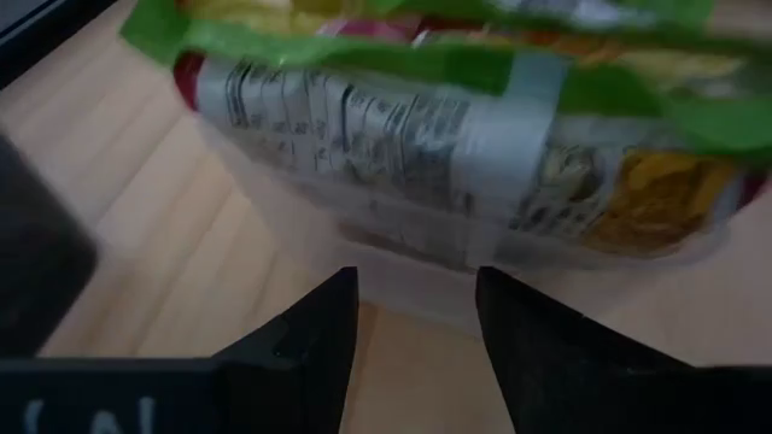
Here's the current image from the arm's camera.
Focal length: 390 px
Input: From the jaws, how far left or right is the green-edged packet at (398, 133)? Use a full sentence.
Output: The lateral shift required before the jaws line up with the green-edged packet at (398, 133) is 0.8 cm to the left.
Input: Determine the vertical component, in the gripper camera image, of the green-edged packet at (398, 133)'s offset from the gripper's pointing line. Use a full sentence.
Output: In the eye-in-hand camera, the up/down gap between the gripper's aim and the green-edged packet at (398, 133) is 4.6 cm up.
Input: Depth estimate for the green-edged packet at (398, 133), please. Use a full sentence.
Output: Measured from the camera, the green-edged packet at (398, 133) is 7.3 cm away.
